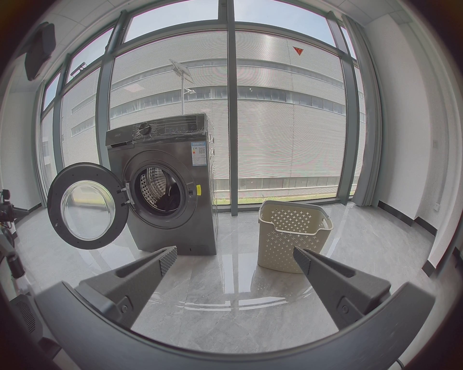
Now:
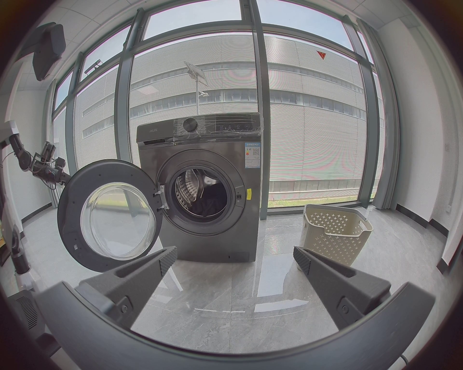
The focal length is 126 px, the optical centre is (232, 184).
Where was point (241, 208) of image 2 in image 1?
[194, 203]
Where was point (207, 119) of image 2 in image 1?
[159, 122]
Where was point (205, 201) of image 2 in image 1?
[169, 196]
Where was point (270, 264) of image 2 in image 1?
[231, 258]
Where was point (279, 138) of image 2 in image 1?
[248, 135]
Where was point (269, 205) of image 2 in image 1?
[242, 201]
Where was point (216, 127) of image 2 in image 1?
[166, 130]
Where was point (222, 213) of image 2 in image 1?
[178, 208]
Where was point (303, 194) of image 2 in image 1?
[276, 191]
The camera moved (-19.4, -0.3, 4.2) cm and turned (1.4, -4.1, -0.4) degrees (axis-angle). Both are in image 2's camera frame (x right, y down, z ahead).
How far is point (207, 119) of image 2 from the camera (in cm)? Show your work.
In image 1: (159, 122)
Lens distortion: too large to triangulate
Depth: about 47.5 cm
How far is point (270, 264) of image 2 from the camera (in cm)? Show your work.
In image 1: (231, 258)
Lens distortion: too large to triangulate
Depth: about 68.6 cm
